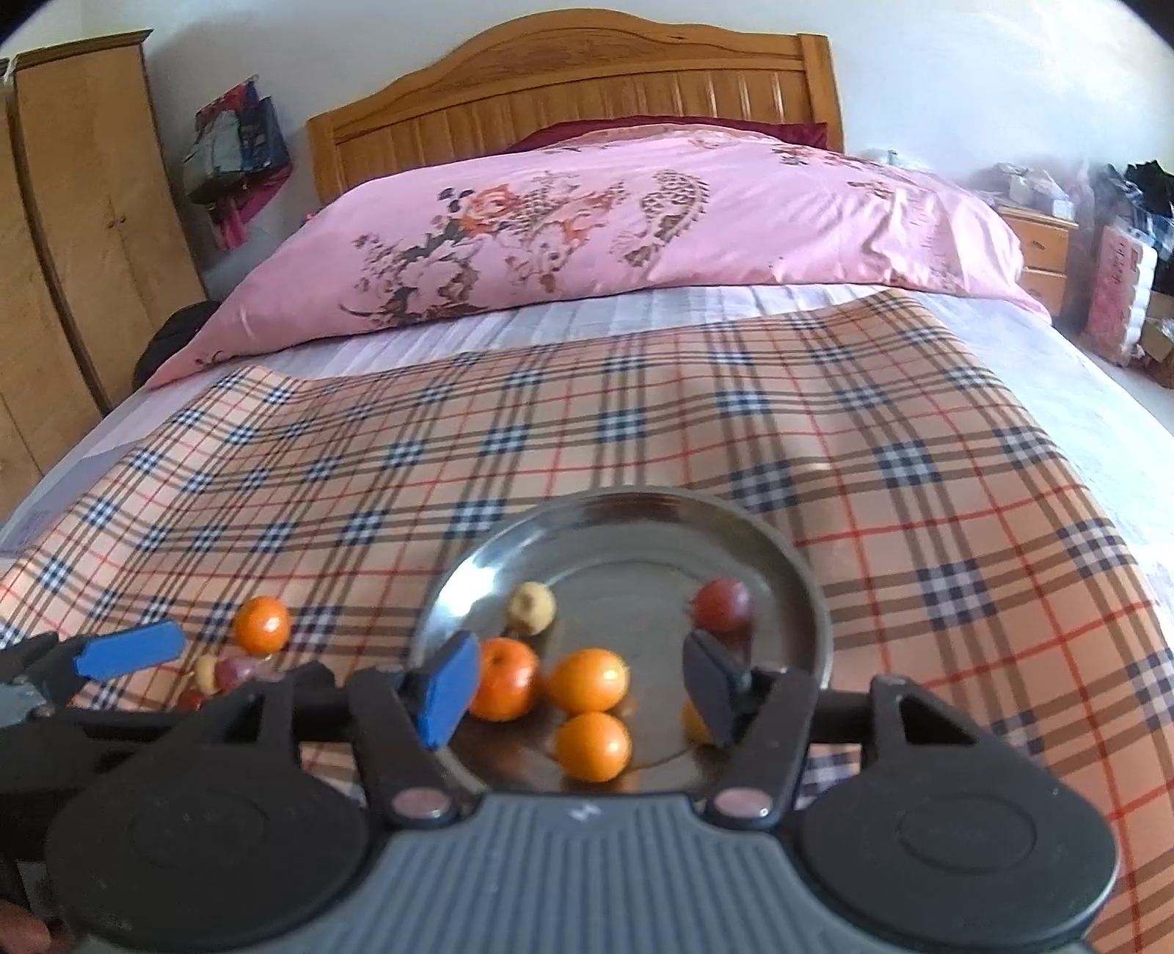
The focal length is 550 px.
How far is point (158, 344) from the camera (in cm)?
156.8
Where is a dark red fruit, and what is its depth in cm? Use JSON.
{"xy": [723, 604], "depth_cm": 27.2}
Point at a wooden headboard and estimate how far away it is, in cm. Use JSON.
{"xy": [588, 81], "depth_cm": 144.4}
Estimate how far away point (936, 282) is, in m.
0.698
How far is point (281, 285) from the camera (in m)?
0.784
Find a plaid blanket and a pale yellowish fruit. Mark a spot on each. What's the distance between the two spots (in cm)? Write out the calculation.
Plaid blanket: pixel (918, 514), depth ~ 28.8 cm
Pale yellowish fruit: pixel (533, 607), depth ~ 28.9 cm
Difference across the image ~ 23.4 cm
Depth difference = 28.9 - 28.8 = 0.1 cm
Distance = sqrt(difference across the image**2 + depth difference**2) = sqrt(23.4**2 + 0.1**2) = 23.4 cm
